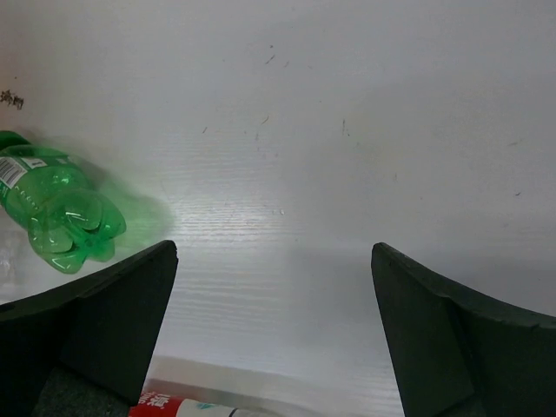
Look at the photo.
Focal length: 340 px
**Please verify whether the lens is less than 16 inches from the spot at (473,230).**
Yes

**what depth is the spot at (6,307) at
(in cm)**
It's 7.5 centimeters away.

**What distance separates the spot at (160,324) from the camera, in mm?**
Somewhere near 133 millimeters.

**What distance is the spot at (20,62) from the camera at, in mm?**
331 millimeters from the camera.

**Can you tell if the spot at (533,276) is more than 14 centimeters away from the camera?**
Yes

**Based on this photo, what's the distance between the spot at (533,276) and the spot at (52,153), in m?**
0.389 meters

